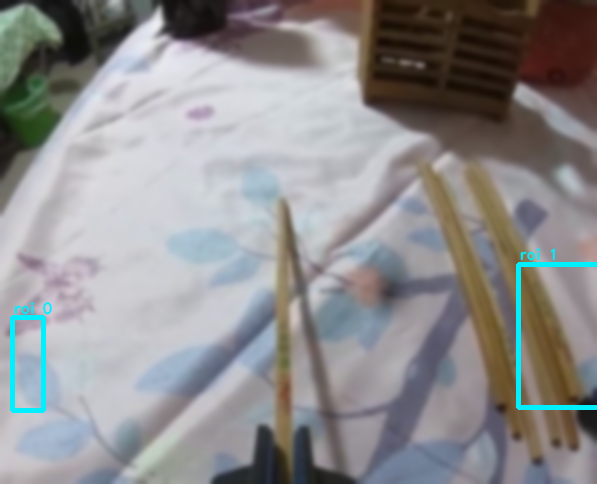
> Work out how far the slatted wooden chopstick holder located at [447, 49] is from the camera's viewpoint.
Approximately 325 millimeters
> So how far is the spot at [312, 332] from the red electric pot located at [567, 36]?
Approximately 438 millimeters
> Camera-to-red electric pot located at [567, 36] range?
Approximately 367 millimeters
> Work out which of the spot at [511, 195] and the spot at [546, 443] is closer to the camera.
The spot at [546, 443]
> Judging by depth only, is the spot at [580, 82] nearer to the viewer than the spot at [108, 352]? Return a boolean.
False
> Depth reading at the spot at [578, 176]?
Approximately 337 millimeters
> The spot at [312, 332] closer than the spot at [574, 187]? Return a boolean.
True
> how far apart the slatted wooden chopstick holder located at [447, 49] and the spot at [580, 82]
Approximately 258 millimeters
